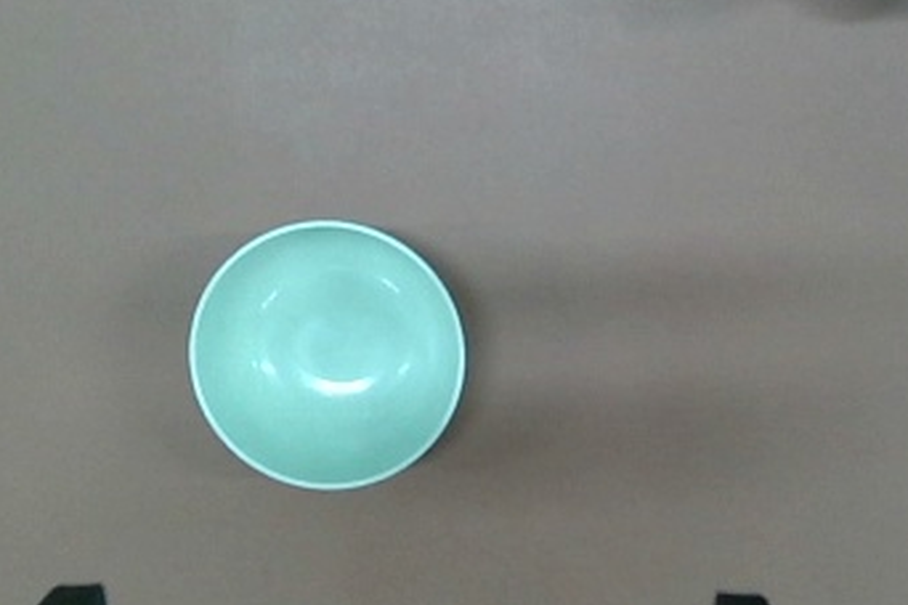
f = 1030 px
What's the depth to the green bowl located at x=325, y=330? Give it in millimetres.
547 millimetres
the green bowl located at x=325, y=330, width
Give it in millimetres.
137 millimetres
